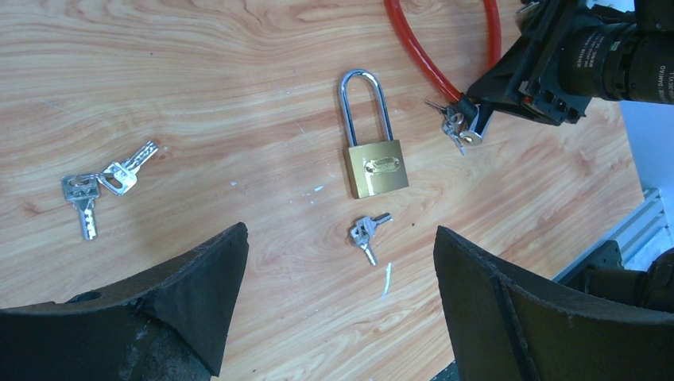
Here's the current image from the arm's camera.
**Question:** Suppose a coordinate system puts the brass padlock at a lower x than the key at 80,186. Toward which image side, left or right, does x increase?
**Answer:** left

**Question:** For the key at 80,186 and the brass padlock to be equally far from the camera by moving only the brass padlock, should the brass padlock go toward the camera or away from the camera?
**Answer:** toward the camera

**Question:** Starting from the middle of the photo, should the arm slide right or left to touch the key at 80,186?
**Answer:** left

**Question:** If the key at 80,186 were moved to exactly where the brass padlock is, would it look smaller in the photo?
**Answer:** yes

